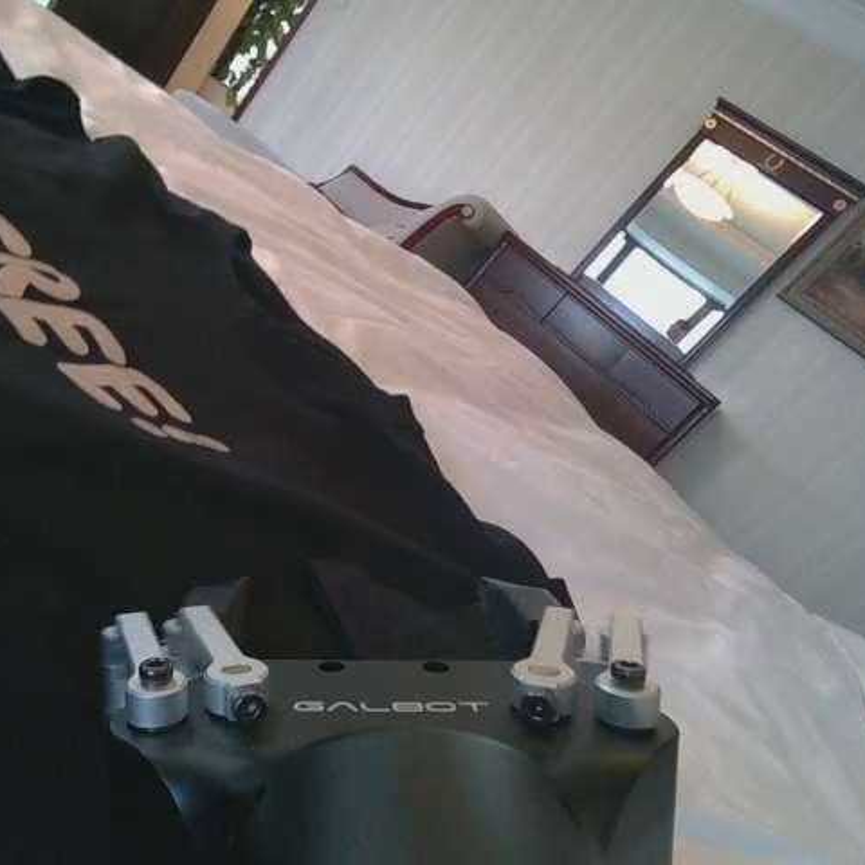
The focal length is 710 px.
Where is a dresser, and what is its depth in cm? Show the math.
Pixel: (638, 395)
Opposite edges: (480, 266), (686, 433)
Size in pixels = √((686 − 480)² + (433 − 266)²) = 265 px
Real size ≈ 109.2 cm
Distance = focal length × real size / size in pixels = 710 × 109.2 / 265 = 292.6 cm
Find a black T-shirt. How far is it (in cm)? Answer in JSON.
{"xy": [54, 413], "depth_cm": 21.8}
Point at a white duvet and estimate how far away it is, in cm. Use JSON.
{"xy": [786, 783], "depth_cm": 42.1}
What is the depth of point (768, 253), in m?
2.921
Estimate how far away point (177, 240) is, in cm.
43.2
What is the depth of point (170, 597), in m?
0.206
